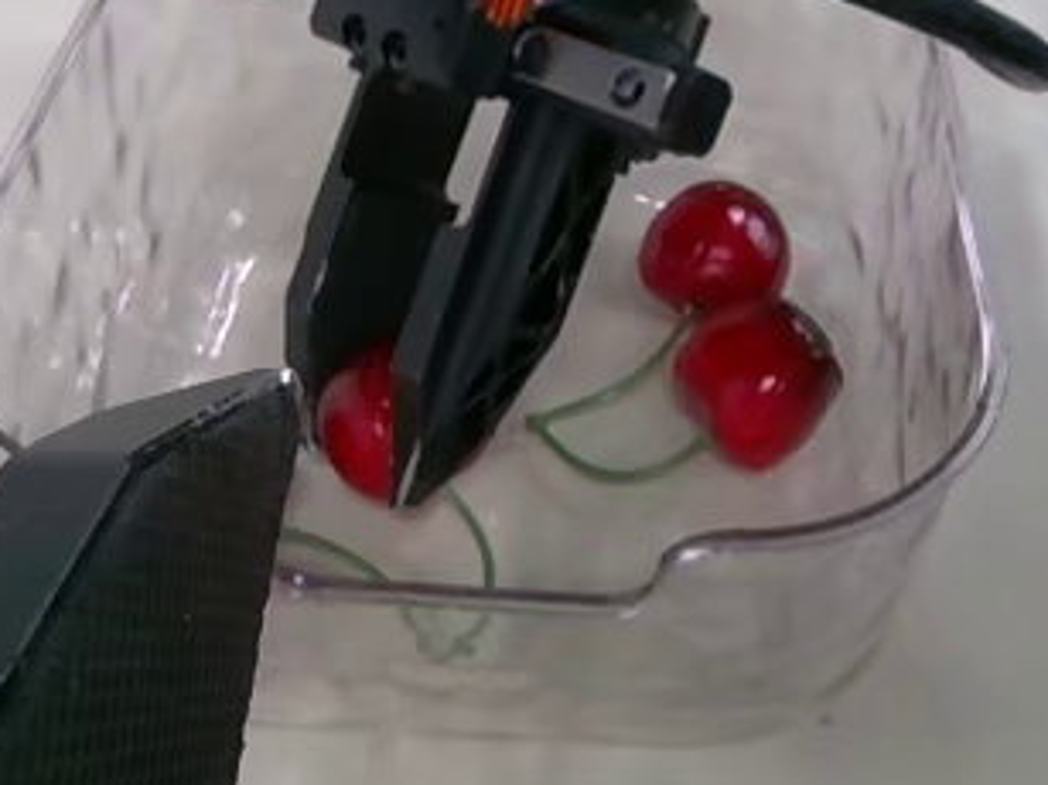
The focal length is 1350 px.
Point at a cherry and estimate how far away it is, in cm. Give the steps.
Location: (752, 366)
Edge pixels: (706, 314), (808, 437)
Span in the image = sqrt((808 - 706)^2 + (437 - 314)^2) = 160 px
Physical span ≈ 3.2 cm
Depth = focal length * physical span / span in the image = 1350 * 3.2 / 160 = 27.0 cm
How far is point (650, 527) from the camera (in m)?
0.247
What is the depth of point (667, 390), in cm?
27.0
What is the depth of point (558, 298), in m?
0.230
